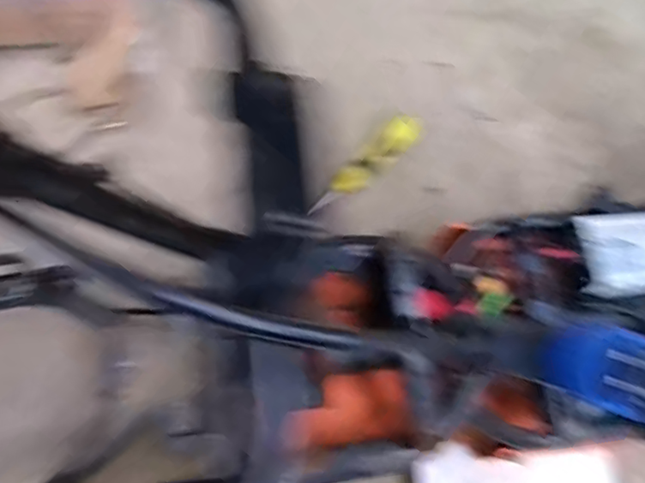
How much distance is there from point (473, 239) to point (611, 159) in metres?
0.256

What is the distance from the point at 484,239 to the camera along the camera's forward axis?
0.552 m

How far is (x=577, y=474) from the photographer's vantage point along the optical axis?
0.536 m

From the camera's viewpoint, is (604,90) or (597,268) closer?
(597,268)

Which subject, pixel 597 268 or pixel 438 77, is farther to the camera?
pixel 438 77

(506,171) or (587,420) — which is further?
(506,171)

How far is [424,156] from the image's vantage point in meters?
0.681

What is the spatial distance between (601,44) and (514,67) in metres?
0.111

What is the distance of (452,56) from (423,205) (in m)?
0.201

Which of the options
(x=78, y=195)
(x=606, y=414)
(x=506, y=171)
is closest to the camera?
(x=78, y=195)

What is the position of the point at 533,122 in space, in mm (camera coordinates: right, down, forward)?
(255, -143, 704)

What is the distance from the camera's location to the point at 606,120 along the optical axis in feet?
2.291

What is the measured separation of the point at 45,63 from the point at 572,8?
0.650 metres

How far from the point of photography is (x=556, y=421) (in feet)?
1.614

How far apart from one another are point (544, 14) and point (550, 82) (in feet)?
0.283

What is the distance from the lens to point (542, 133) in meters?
0.700

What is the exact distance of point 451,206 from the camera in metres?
0.659

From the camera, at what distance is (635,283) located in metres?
0.516

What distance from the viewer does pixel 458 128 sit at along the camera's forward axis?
2.291 ft

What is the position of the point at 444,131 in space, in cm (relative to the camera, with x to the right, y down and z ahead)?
(14.5, -13.0, 69.6)

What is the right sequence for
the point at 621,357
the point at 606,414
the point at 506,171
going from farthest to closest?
1. the point at 506,171
2. the point at 606,414
3. the point at 621,357

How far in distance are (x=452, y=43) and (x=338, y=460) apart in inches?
20.06

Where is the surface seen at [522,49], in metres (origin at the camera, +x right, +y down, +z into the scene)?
(0.246, -0.236, 0.716)
